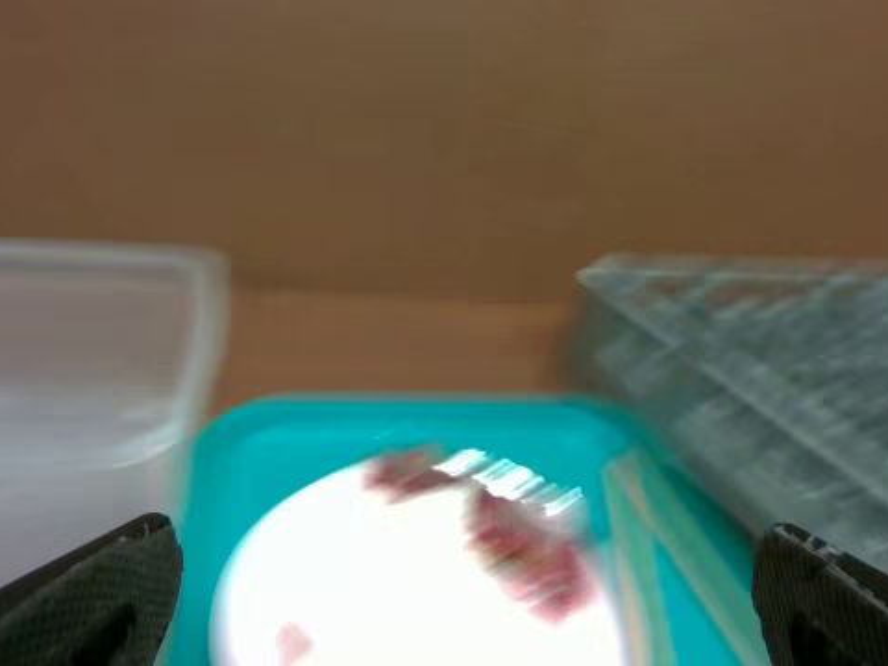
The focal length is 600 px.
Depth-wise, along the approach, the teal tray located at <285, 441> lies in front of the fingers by 0.245 metres.
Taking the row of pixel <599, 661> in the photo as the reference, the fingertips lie above it.
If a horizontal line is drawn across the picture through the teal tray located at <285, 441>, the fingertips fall below it.
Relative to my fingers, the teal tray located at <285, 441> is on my left.
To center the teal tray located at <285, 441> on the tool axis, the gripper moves 0.118 metres to the left and 0.159 metres down.
